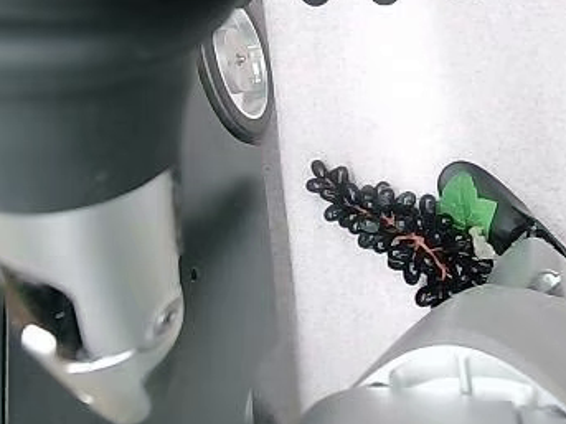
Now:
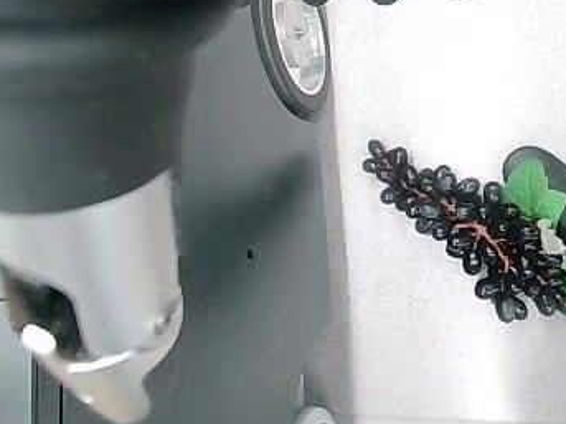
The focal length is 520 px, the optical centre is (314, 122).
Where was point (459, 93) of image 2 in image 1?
[394, 113]
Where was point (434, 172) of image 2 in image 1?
[374, 188]
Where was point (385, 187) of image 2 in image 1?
[328, 205]
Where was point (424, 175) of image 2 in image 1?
[365, 192]
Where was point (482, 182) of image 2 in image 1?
[418, 195]
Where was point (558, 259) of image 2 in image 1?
[489, 264]
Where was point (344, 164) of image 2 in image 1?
[288, 185]
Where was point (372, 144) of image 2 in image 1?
[314, 164]
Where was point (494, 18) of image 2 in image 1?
[422, 43]
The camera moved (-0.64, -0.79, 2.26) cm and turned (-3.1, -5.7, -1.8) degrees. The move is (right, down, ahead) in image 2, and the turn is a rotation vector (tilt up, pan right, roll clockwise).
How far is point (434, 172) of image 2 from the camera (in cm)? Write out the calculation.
Same point in image 1: (374, 188)
Lens distortion: small
Without the rotation = (374, 188) rotated by (3.1, 5.7, 1.8) degrees = (425, 163)
Parallax in x = 425 - 434 = -9 px, too small to triangulate
Depth by eye: about 59.9 cm
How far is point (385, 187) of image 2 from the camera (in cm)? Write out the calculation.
Same point in image 1: (328, 205)
Lens distortion: small
Without the rotation = (328, 205) rotated by (3.1, 5.7, 1.8) degrees = (378, 178)
Parallax in y = 178 - 187 = -9 px, too small to triangulate
Depth by eye: about 63.4 cm
